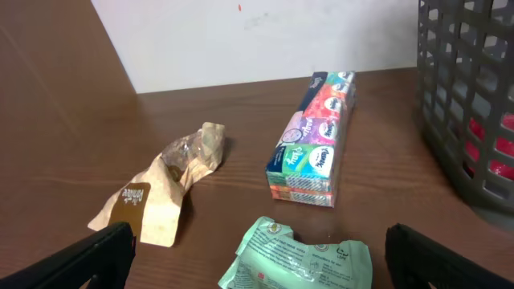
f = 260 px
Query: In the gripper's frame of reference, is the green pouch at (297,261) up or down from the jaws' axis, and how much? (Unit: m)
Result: down by 0.093 m
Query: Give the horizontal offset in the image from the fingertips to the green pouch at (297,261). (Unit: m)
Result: right by 0.030 m
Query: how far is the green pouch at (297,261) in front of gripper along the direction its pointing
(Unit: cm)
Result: 6.7 cm
